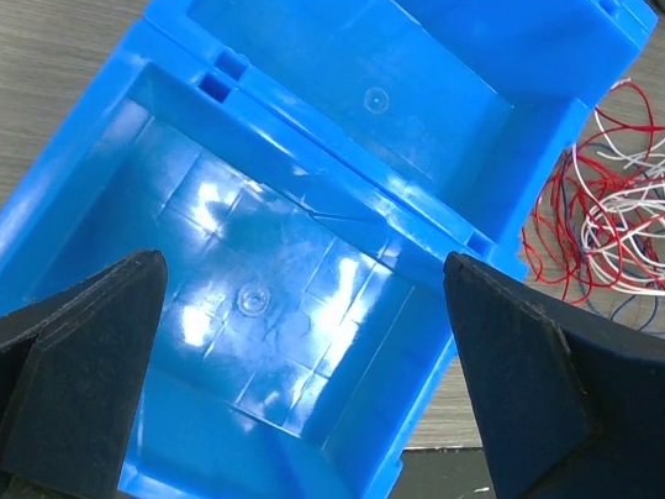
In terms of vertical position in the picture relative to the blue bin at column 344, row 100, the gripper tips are further down.
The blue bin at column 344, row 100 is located 19 centimeters from the end effector's fingertips.
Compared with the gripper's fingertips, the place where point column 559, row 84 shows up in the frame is higher.
